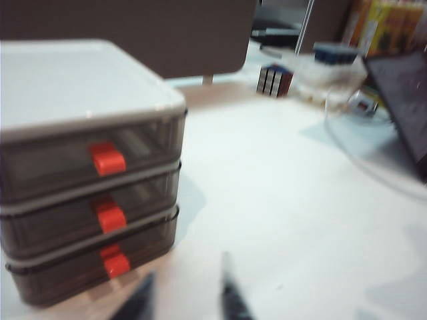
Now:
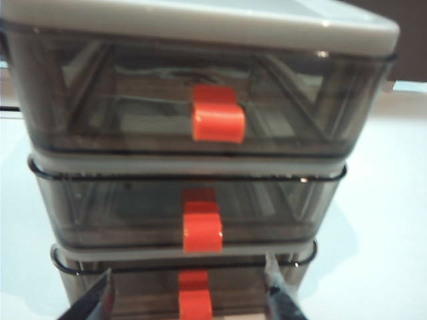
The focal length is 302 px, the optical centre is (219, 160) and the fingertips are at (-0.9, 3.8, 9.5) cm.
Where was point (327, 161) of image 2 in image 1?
[171, 162]
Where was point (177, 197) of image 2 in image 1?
[89, 206]
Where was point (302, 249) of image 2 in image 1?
[171, 210]
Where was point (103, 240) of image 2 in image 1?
[44, 247]
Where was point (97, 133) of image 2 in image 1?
[34, 185]
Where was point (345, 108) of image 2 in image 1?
[172, 135]
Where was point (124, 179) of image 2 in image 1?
[54, 207]
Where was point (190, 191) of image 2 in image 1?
[97, 201]
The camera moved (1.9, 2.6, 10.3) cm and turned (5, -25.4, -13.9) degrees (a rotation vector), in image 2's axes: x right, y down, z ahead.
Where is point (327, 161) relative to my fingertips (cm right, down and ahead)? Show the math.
Match in image 1: (171, 162)
Lens distortion: small
Corrected for the turn = (171, 162) rotated by (-5, 25.4, 13.9) degrees = (304, 194)
Parallax in y = 194 - 161 = 33 px
Pixels from centre = 194 - 160 = 34 px
Depth = (focal length · move down - pixels from centre · move ahead) / parallax = (302 · 2.6 - 34 · 10.3) / 33 = (785.2 - 350.2) / 33 = 435 / 33 = 13.2 cm
Right of the camera = (x - centre x) · depth / focal length = (327 - 219) · 13.2 / 302 = 4.7 cm
Down from the camera = (y - centre y) · depth / focal length = (161 - 160) · 13.2 / 302 = 0.0 cm
Offset = (right, down, depth) - fingertips = (4.7, 0.0, 13.2) - (-0.9, 3.8, 9.5) = (5.6, -3.8, 3.7) cm
If I closed now, would that point be between the fingertips? no
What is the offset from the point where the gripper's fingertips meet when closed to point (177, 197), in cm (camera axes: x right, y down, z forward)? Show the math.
Match in image 1: (89, 206)
Lens distortion: small
Corrected for the turn = (89, 206) rotated by (-5, 25.4, 13.9) degrees = (219, 213)
Parallax in x = 219 - 177 = 42 px
Pixels from centre = 219 - 219 = 0 px
Depth = (focal length · move right - pixels from centre · move ahead) / parallax = (302 · 1.9 - 0 · 10.3) / 42 = (573.8 - 0) / 42 = 573.8 / 42 = 13.7 cm
Right of the camera = (x - centre x) · depth / focal length = (177 - 219) · 13.7 / 302 = -1.9 cm
Down from the camera = (y - centre y) · depth / focal length = (197 - 160) · 13.7 / 302 = 1.7 cm
Offset = (right, down, depth) - fingertips = (-1.9, 1.7, 13.7) - (-0.9, 3.8, 9.5) = (-1.0, -2.1, 4.2) cm
If I closed now, would that point be between the fingertips? no
